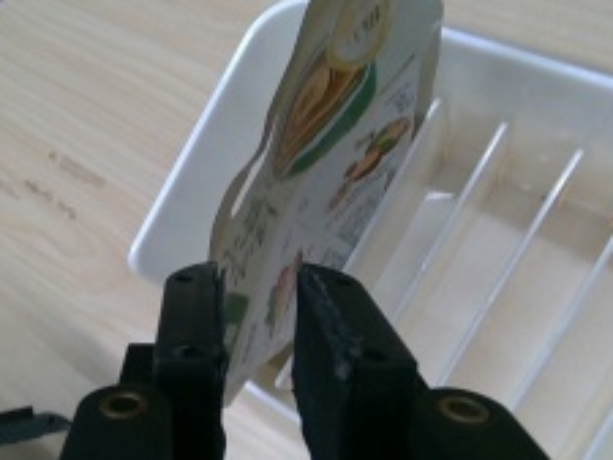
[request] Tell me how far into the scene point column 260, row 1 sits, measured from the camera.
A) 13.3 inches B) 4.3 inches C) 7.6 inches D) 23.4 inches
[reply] A
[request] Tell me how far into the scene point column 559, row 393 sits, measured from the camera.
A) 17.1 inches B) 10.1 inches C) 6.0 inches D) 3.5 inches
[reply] B
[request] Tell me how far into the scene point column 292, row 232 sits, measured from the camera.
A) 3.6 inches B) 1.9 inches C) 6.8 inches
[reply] C
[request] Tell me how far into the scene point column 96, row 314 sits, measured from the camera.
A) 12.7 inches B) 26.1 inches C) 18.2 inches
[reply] A
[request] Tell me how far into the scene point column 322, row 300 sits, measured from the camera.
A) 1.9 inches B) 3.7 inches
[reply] B
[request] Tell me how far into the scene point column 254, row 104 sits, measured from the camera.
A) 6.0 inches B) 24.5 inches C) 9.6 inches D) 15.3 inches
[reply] C
